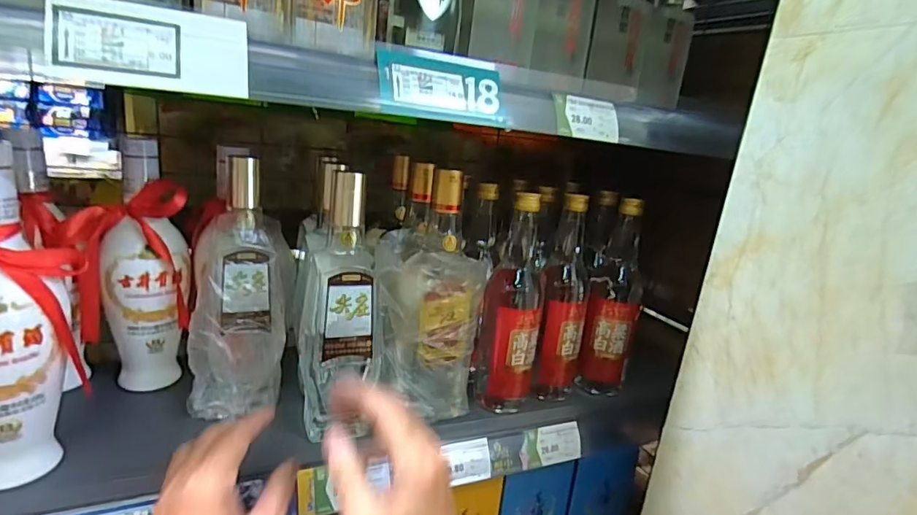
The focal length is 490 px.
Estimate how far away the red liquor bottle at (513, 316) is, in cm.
55.8
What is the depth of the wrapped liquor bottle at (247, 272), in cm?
49.2
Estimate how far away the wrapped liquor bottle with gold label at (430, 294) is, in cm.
51.5
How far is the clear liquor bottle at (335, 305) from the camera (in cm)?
46.9
